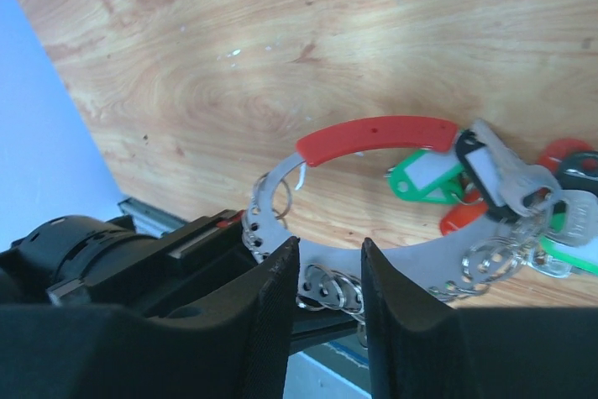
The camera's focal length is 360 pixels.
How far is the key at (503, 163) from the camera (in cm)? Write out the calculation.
Physical size ~ 4.3 cm
Opposite edges: (476, 136), (547, 207)
Size in pixels = sqrt((547 - 476)**2 + (207 - 136)**2) = 100 px
Depth = focal length * physical size / size in pixels = 360 * 4.3 / 100 = 15.5 cm
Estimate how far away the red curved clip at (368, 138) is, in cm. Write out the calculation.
Physical size ~ 7.8 cm
Opposite edges: (295, 147), (457, 129)
Size in pixels = sqrt((457 - 295)**2 + (147 - 129)**2) = 163 px
Depth = focal length * physical size / size in pixels = 360 * 7.8 / 163 = 17.2 cm
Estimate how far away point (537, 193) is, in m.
0.15
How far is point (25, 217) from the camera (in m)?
0.65
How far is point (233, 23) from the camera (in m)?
0.26
